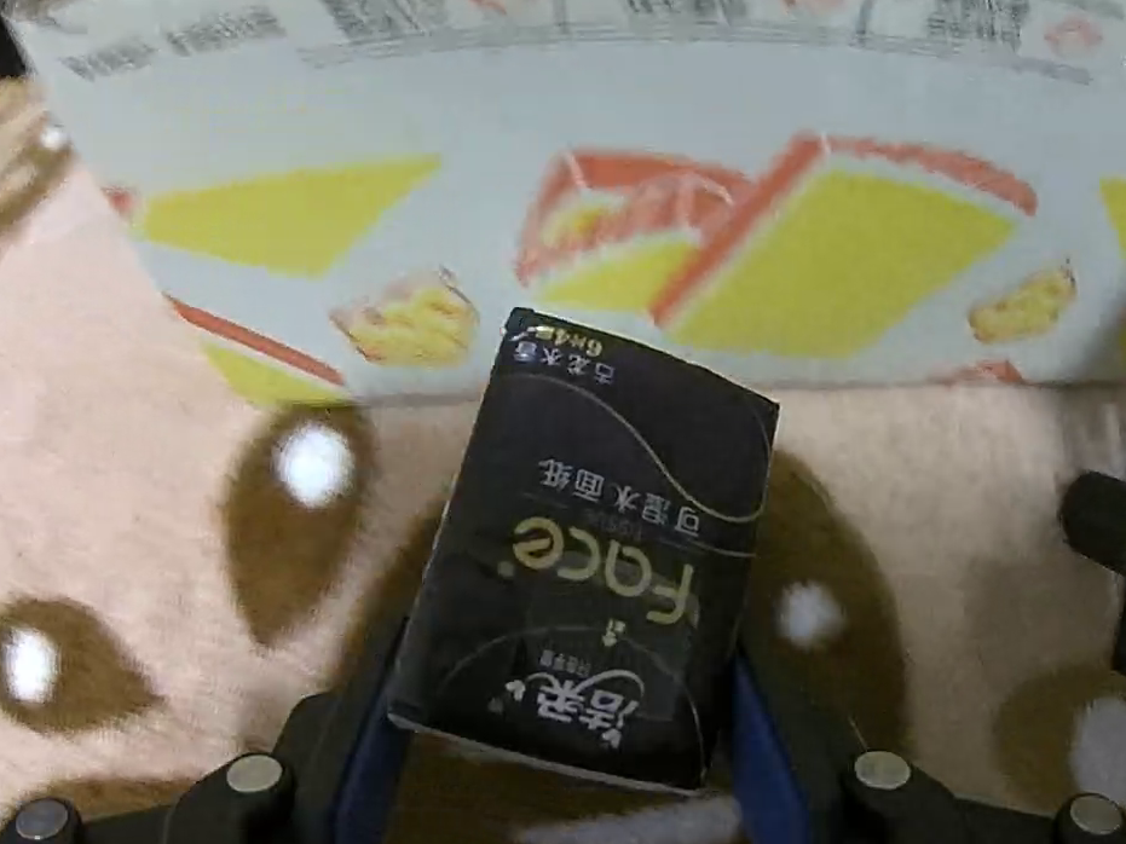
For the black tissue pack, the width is 4.4 cm.
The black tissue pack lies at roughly 9.5 cm from the camera.
